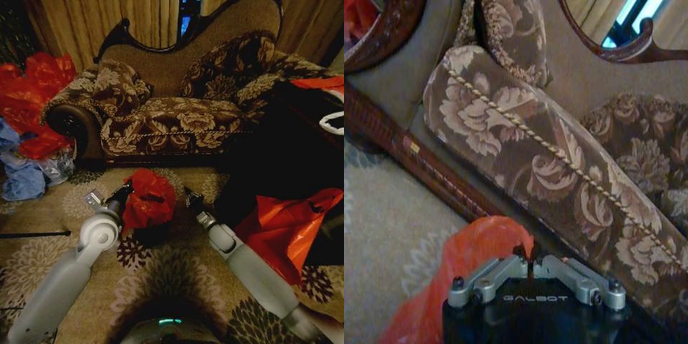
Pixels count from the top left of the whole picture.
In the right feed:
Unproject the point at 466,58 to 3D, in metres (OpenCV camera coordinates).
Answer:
(-0.139, -0.239, 0.654)

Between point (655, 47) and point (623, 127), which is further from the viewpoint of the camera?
point (655, 47)

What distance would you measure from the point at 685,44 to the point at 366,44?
2.203 meters

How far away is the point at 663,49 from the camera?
4.823ft

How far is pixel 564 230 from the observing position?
71.2 cm

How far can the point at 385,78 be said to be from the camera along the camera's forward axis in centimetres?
70.6

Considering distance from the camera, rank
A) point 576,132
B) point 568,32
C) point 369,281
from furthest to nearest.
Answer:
point 568,32
point 576,132
point 369,281

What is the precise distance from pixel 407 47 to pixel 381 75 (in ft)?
0.371

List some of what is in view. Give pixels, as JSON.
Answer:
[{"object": "garbage bag", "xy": [463, 276]}]

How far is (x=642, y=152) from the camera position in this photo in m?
1.240

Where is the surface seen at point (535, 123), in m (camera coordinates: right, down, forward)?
(0.057, -0.104, 0.666)

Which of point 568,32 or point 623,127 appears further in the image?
point 568,32

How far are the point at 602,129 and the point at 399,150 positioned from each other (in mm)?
977

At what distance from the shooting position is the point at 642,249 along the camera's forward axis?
72.7 centimetres

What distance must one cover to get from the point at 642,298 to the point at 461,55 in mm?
804

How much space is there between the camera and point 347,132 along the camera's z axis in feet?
2.636

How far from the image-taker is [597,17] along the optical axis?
1808 millimetres

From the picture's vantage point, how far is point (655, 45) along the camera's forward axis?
4.816 ft
